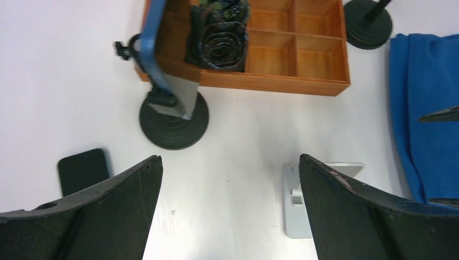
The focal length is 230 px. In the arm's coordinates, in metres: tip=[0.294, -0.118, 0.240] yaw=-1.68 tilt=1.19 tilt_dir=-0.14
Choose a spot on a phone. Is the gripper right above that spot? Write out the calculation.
Phone: at (84, 170)
Where the gripper would land: (220, 186)
Offset right in the picture ≈ -0.204 m
Offset up in the picture ≈ 0.022 m
Picture right, in the arm's axes = (cos(yaw), sin(yaw)) = (cos(-1.68), sin(-1.68)) = (-0.109, -0.994)
Picture up, in the arm's axes = (-sin(yaw), cos(yaw)) = (0.994, -0.109)
Move = offset right · picture right + offset up · picture up = -0.204 · (-0.109, -0.994) + 0.022 · (0.994, -0.109) = (0.044, 0.200) m
New position = tip + move = (0.294, -0.118) + (0.044, 0.200) = (0.338, 0.082) m
Distance to move = √(0.044² + 0.200²) = 0.205 m
Lined up (within 0.02 m)? 0.205 ≥ 0.02, so no
